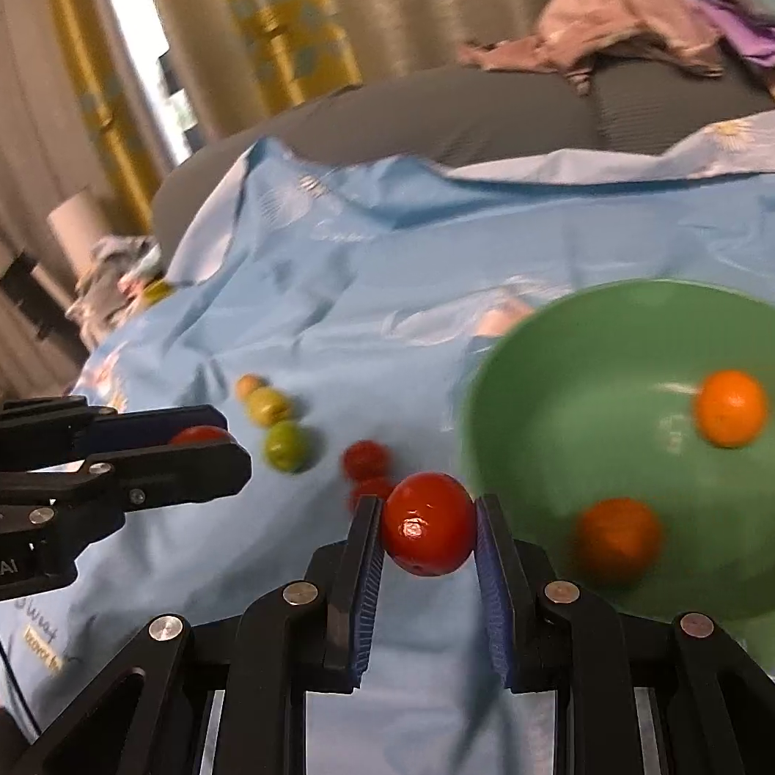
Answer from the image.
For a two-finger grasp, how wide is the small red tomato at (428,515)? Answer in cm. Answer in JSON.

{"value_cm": 2.3}

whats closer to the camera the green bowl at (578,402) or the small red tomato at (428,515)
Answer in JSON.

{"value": "small red tomato"}

